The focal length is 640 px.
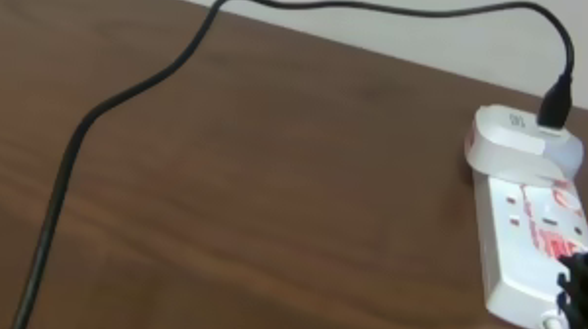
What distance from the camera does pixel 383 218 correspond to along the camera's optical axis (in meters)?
0.41

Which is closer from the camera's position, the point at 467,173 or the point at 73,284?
the point at 73,284

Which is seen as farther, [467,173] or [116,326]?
[467,173]

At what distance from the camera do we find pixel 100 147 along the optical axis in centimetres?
40.2

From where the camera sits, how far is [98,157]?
1.293 ft

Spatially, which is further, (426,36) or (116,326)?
(426,36)

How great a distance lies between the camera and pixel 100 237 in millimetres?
340

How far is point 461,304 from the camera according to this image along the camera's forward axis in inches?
14.33

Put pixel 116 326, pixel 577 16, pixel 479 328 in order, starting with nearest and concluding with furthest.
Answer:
pixel 116 326 < pixel 479 328 < pixel 577 16

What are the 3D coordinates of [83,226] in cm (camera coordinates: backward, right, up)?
(-34.4, -11.6, -3.4)

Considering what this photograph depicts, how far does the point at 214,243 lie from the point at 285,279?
0.142ft

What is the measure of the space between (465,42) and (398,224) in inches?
10.60

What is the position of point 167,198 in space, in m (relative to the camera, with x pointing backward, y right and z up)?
(-0.378, -0.076, -0.020)

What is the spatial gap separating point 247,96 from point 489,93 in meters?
0.23

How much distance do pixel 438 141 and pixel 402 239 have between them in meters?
0.13

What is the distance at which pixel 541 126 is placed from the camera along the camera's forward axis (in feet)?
1.42

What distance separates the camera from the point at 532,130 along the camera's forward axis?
1.403 feet

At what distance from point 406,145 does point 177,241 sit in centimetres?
20.8

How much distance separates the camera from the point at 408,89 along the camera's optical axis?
22.30 inches

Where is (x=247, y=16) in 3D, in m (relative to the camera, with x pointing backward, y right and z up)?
(-0.625, -0.047, 0.148)

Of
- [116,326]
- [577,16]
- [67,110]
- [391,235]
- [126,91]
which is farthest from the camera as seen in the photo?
[577,16]

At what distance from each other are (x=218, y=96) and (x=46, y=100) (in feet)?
0.42

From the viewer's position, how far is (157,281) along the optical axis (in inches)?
12.85
